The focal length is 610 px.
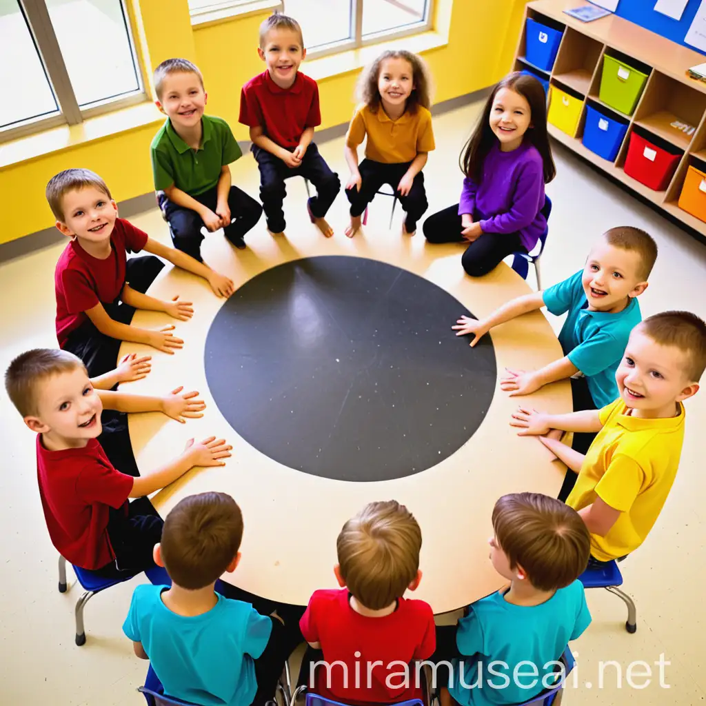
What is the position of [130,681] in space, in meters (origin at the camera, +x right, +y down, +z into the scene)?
(-0.80, 1.18, 2.22)

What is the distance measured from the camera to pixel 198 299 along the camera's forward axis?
2.59 meters

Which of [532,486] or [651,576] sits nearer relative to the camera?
[532,486]

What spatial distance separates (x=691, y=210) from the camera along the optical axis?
3.81 m

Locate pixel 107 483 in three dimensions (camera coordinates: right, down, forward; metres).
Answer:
(-0.73, 0.39, 1.82)

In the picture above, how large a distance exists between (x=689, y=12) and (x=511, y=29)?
1432 millimetres

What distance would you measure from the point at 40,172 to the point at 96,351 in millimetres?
1619

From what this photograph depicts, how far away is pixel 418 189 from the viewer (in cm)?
317

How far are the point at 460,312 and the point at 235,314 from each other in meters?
0.94

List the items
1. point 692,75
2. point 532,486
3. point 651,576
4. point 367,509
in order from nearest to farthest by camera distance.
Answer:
1. point 367,509
2. point 532,486
3. point 651,576
4. point 692,75

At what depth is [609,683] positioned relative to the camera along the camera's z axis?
7.50 ft

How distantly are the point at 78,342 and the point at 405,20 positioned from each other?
12.5 ft

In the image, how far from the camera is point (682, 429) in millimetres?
1822

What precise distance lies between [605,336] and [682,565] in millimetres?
1129

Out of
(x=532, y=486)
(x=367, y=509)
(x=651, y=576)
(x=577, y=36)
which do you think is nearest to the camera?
(x=367, y=509)

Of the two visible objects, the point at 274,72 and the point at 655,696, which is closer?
the point at 655,696

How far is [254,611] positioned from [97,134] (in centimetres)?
298

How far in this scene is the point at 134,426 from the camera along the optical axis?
2143 mm

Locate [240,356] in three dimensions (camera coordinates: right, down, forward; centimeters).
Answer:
(-43, 1, 238)

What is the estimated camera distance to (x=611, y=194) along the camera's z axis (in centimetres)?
436

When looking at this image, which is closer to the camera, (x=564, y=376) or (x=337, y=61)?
(x=564, y=376)

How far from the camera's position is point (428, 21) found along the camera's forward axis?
470 centimetres

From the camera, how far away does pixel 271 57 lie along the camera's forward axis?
292 cm
